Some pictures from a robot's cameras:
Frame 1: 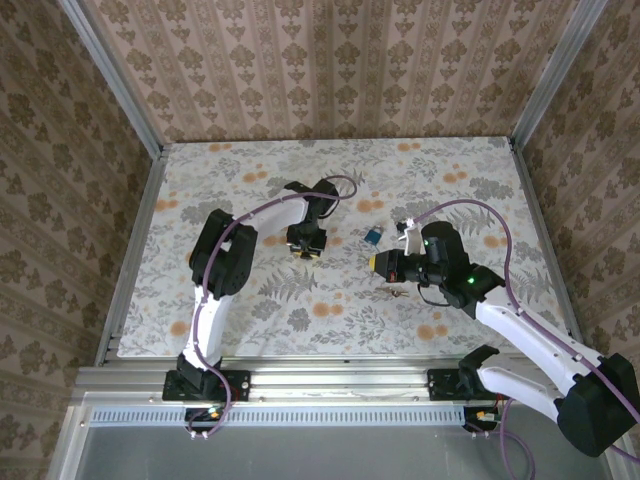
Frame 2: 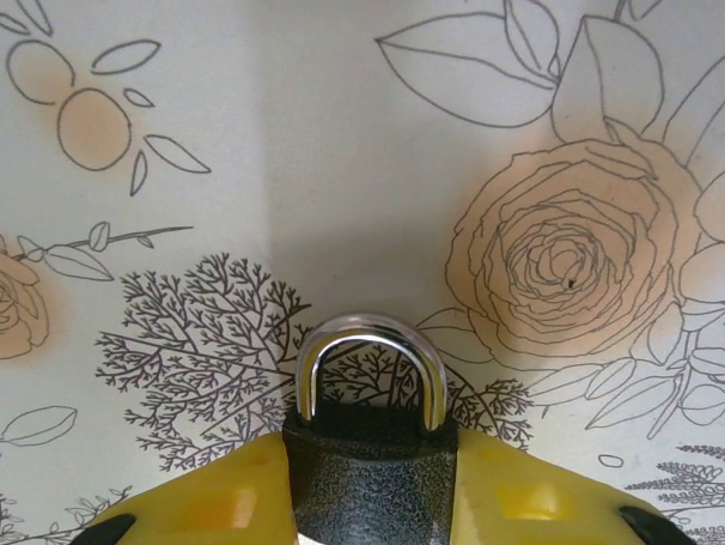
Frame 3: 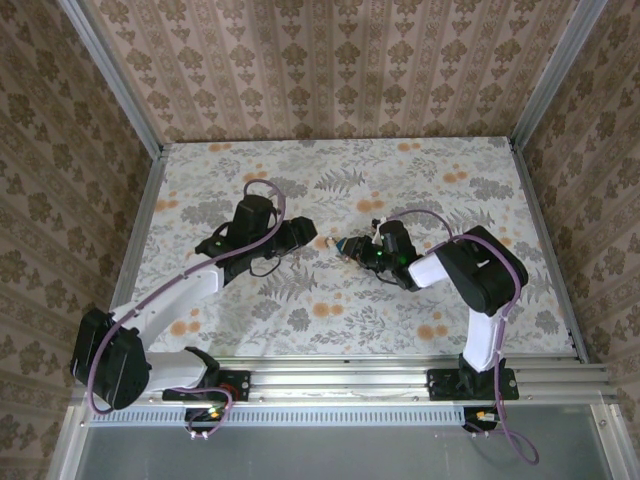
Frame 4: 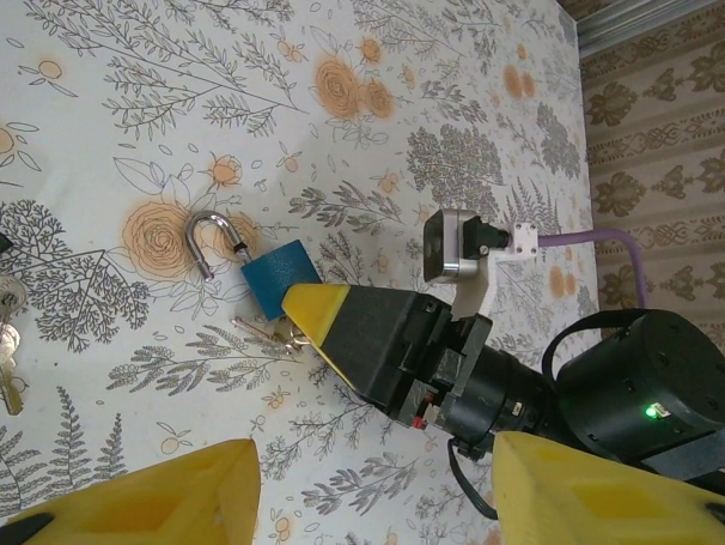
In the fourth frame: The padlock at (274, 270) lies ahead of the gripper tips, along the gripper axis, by 16.9 cm.
